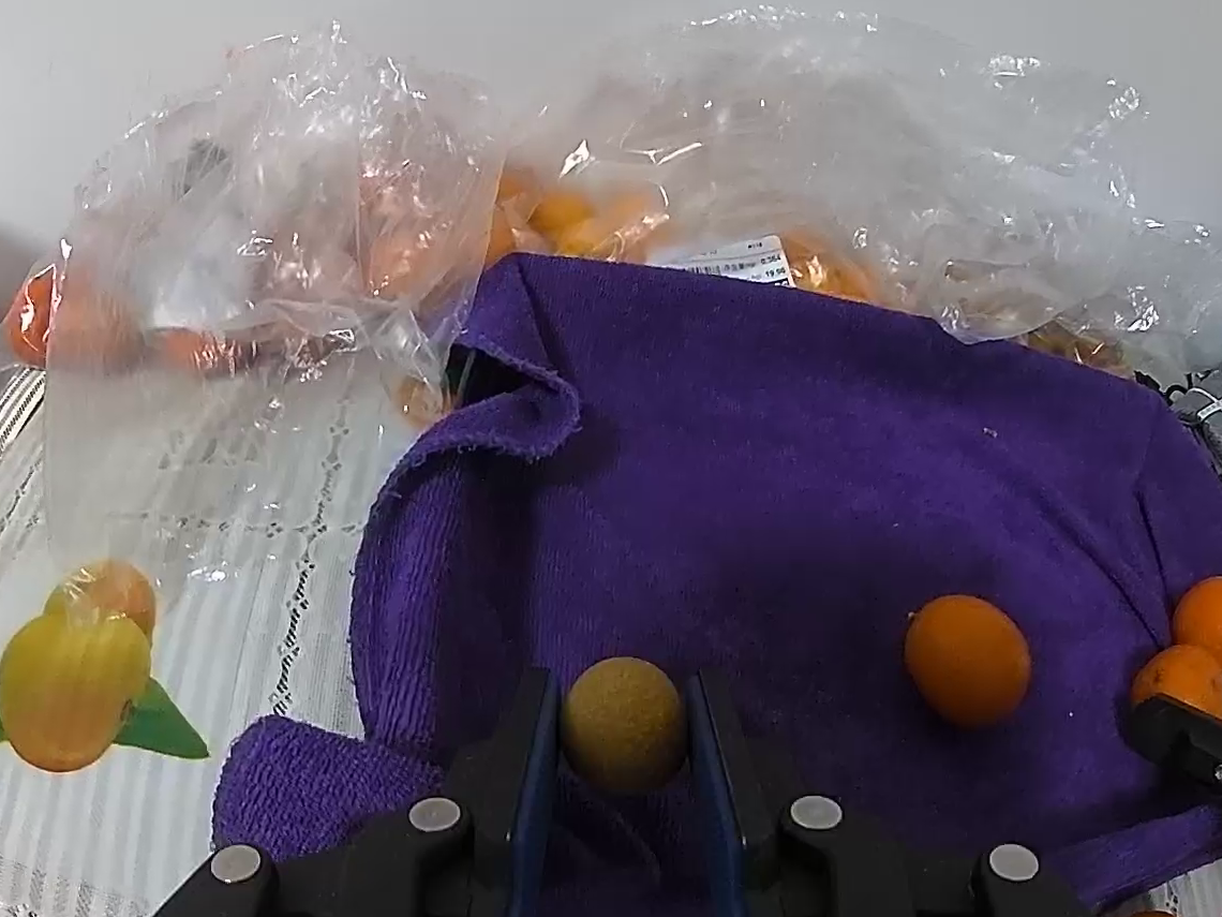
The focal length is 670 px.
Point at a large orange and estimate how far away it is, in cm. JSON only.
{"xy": [967, 655], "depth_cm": 14.4}
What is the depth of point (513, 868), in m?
0.071
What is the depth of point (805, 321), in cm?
23.1
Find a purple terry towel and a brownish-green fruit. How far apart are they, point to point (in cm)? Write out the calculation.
Purple terry towel: at (699, 471), depth: about 20.5 cm
Brownish-green fruit: at (622, 713), depth: about 10.6 cm
Difference in the image plane: about 5.3 cm
Depth difference = 20.5 - 10.6 = 9.9 cm
Straight-line distance = sqrt(difference in the image plane^2 + depth difference^2) = sqrt(5.3^2 + 9.9^2) = 11.2 cm
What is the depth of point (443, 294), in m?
0.194
